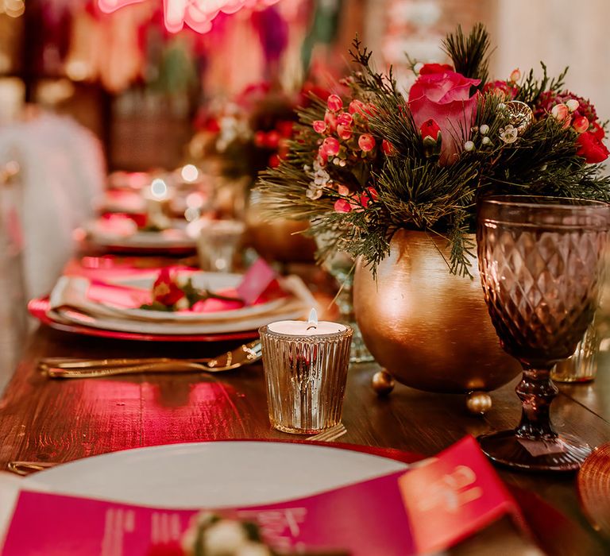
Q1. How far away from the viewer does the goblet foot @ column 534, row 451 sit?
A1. Looks like 74.1 cm.

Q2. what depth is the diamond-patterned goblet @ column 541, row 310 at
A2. Close to 72.1 cm.

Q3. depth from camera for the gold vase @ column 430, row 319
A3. 83.4 cm.

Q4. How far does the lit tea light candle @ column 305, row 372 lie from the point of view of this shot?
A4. Roughly 79.2 cm from the viewpoint.

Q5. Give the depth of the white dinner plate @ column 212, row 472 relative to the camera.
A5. The camera is 66.1 cm from the white dinner plate @ column 212, row 472.

